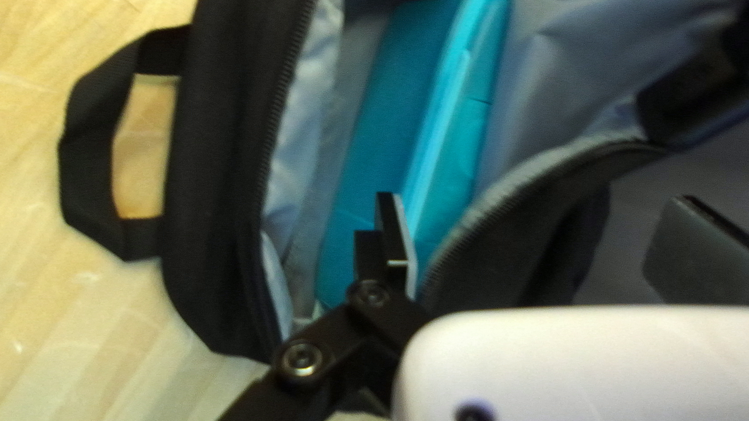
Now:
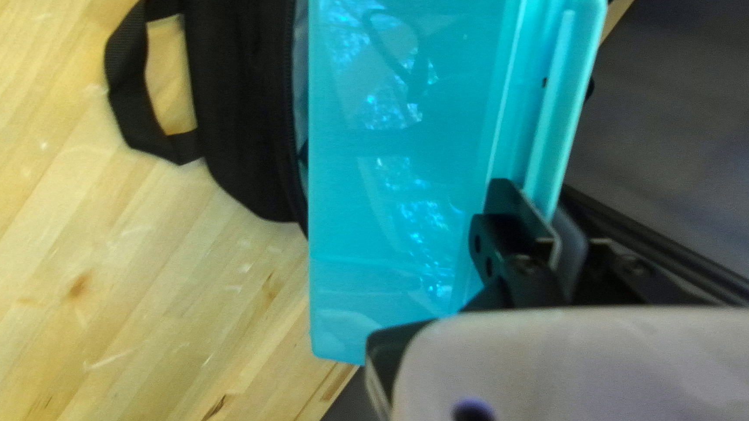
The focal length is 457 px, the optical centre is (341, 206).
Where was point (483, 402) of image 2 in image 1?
on the gripper
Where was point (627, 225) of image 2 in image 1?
hidden
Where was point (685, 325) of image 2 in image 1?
on the gripper
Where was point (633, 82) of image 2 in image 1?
[626, 206]
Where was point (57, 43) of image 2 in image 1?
[48, 235]
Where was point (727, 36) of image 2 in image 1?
[707, 160]
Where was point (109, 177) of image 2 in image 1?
[94, 375]
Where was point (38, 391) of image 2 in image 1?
out of view
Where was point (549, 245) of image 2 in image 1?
on the gripper
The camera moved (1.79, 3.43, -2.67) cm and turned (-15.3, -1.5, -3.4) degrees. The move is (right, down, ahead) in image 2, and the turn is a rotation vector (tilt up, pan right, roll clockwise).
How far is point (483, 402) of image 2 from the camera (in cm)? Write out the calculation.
In image 1: it moves with the camera, so can't triangulate
Estimated depth ≈ 7.2 cm
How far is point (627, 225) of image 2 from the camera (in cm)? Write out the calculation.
In image 1: hidden, so can't triangulate
Estimated depth ≈ 69.1 cm
